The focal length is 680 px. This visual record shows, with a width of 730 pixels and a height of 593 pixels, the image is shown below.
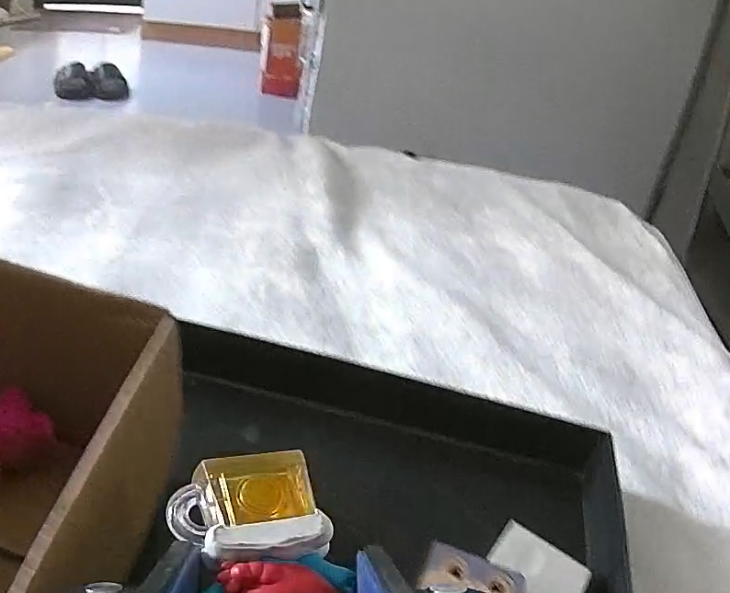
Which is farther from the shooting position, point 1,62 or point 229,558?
point 1,62

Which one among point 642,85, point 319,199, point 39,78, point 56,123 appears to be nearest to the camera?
point 319,199

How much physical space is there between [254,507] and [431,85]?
1441 millimetres

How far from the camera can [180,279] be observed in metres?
0.431

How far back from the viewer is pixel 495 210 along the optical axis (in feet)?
1.933

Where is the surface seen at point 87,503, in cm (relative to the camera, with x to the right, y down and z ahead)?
(-7.8, 5.8, 17.7)

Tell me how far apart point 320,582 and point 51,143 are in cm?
57.0

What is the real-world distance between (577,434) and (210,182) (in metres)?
0.362

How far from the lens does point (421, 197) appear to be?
0.588 m

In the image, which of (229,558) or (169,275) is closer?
(229,558)

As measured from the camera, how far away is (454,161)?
1.562 m

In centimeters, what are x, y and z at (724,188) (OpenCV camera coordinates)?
(37.9, -12.2, 64.6)

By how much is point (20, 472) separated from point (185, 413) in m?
0.088

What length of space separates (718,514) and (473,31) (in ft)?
4.129

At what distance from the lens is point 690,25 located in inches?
52.71

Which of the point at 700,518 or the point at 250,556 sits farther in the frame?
the point at 700,518

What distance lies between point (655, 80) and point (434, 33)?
51.6cm

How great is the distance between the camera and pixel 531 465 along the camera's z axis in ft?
1.102

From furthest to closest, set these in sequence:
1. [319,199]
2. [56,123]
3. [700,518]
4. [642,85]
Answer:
1. [642,85]
2. [56,123]
3. [319,199]
4. [700,518]

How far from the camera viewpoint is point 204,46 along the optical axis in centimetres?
245.7

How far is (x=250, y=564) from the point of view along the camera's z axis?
11.4 cm

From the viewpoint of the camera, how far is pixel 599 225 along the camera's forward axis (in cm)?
60.5

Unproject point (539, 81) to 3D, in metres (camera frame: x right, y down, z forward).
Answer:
(0.393, -0.483, 1.443)
